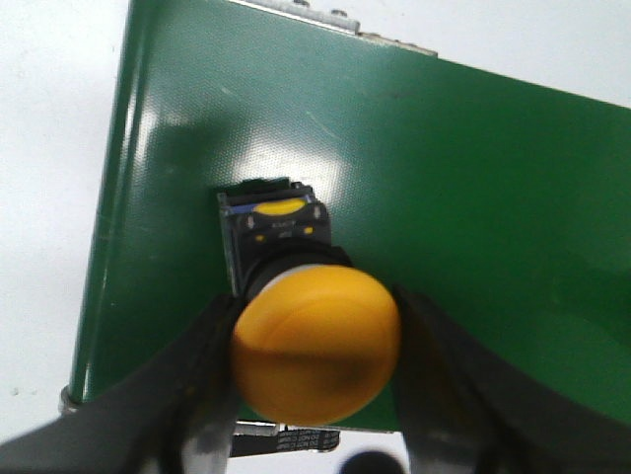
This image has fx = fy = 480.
Input: What's the depth to point column 23, row 48 in centimeters? Use a full sentence.
Output: From the look of it, point column 23, row 48 is 21.9 cm from the camera.
Input: From the camera, how far is point column 43, row 24 in centimeters? Use a full sentence.
Output: From the lens, point column 43, row 24 is about 21.9 cm away.
Input: Which is further off, point column 603, row 359 or point column 319, row 101? Use a full sentence.
Output: Seen from the camera, of point column 603, row 359 and point column 319, row 101 the further one is point column 603, row 359.
Input: Which is the more faraway one, point column 274, row 312 or point column 530, row 103? Use a full sentence.
Output: When point column 274, row 312 and point column 530, row 103 are compared by camera distance, the farther is point column 530, row 103.
Input: Report the point-to-point distance between point column 319, row 101 and point column 23, row 48. [centimeters] Use a full sentence.
Output: The segment joining point column 319, row 101 and point column 23, row 48 has a length of 14.2 cm.
